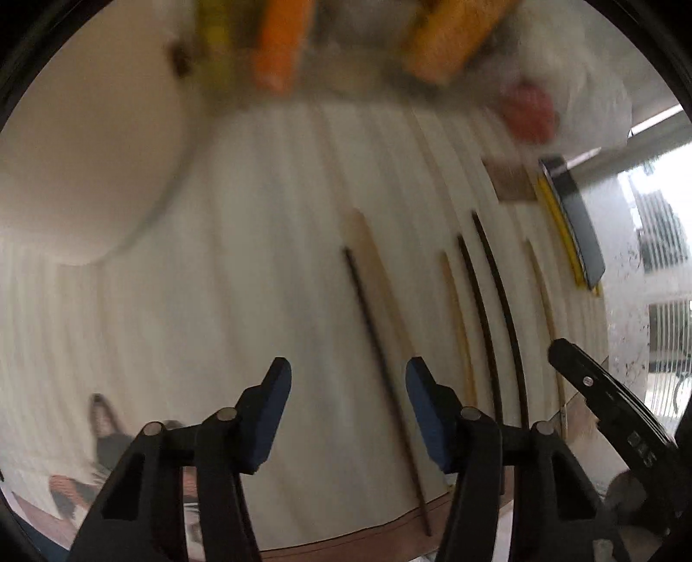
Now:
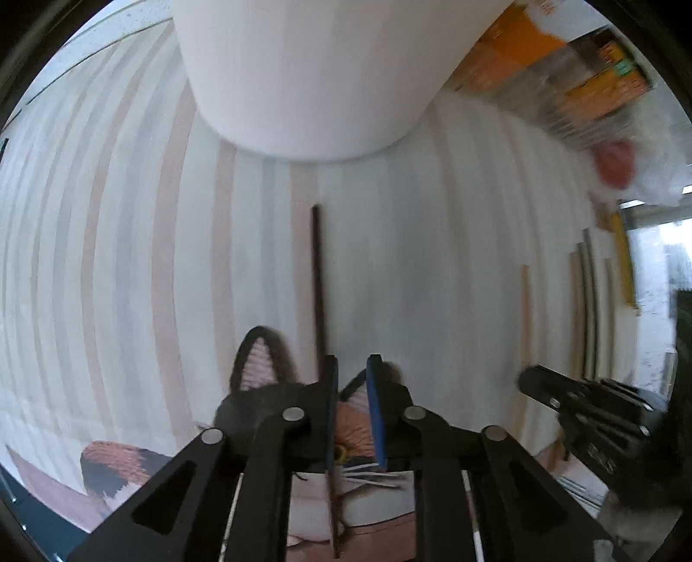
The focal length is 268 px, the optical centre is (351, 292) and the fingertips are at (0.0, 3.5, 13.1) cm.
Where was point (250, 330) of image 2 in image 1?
[91, 396]
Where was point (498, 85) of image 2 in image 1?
[292, 79]
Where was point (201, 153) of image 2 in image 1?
[49, 276]
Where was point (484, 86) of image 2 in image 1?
[279, 88]
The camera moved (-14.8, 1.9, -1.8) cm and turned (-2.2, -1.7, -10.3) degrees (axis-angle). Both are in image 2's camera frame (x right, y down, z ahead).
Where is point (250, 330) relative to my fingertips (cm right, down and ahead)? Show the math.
Match in image 1: (91, 396)
Lens distortion: too large to triangulate
Depth by eye ≈ 11.5 cm
Right of the camera ≈ -4.6 cm
Down from the camera ≈ 1.7 cm
Offset = (right, down, depth) - fingertips = (-4.6, 1.7, 11.5) - (0.0, 3.5, 13.1) = (-4.6, -1.8, -1.6) cm
Between the fingers? no
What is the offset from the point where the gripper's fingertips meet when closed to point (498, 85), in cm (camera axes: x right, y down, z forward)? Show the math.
Match in image 1: (292, 79)
Lens distortion: too large to triangulate
Depth by eye ≈ 15.2 cm
Right of the camera ≈ 12.8 cm
Down from the camera ≈ -17.9 cm
Offset = (right, down, depth) - fingertips = (12.8, -17.9, 15.2) - (0.0, 3.5, 13.1) = (12.8, -21.4, 2.1) cm
Between the fingers? no
